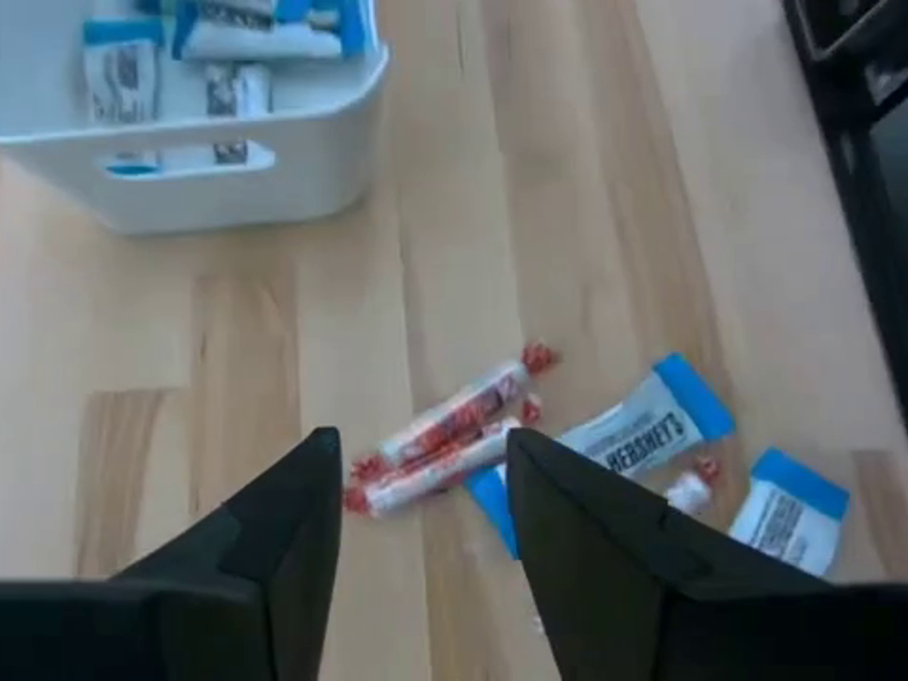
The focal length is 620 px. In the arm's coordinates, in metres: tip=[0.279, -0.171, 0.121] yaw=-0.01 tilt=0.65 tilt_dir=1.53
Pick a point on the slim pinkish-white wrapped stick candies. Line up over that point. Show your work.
Slim pinkish-white wrapped stick candies: pixel (445, 434)
Where the gripper would land: (394, 494)
Error right in the image ~ 0.019 m
Error up in the image ~ 0.021 m
Image right, in the arm's axes = (cos(yaw), sin(yaw)) = (cos(-0.01), sin(-0.01)) = (1.000, -0.010)
Image up, in the arm's axes = (-sin(yaw), cos(yaw)) = (0.010, 1.000)
Move = error right * image right + error up * image up = 0.019 * (1.000, -0.010) + 0.021 * (0.010, 1.000) = (0.019, 0.021) m
New position = tip + move = (0.279, -0.171) + (0.019, 0.021) = (0.298, -0.150) m
Distance to move = sqrt(0.019**2 + 0.021**2) = 0.028 m
Lined up before moving (within 0.02 m)? 0.028 >= 0.02, so no
